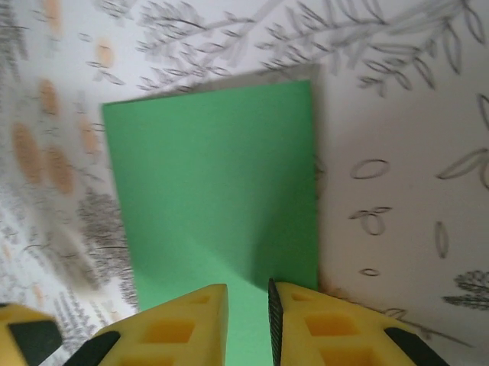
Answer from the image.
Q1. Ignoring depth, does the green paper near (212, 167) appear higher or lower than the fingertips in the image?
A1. Higher.

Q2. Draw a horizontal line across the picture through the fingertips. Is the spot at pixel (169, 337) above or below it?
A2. Below.

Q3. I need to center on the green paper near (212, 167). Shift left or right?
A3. Left.

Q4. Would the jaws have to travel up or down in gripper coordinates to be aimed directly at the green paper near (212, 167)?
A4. Up.

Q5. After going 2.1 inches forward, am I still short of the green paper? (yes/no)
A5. No.

